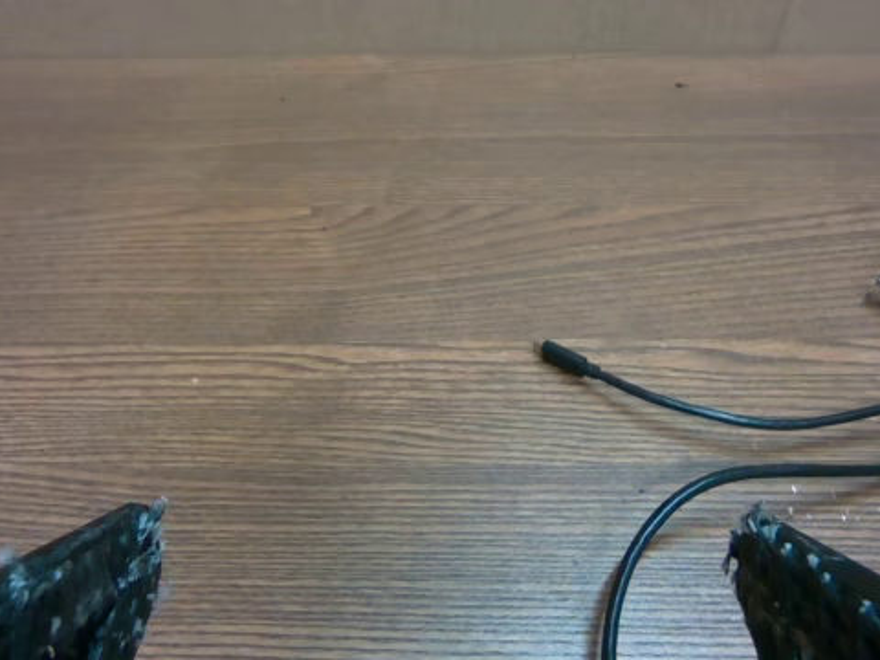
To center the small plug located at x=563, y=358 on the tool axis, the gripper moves 52 mm to the right and 67 mm down.
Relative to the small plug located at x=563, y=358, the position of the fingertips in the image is lower.
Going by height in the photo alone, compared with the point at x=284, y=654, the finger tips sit higher.
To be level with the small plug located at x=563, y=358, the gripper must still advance 184 mm.
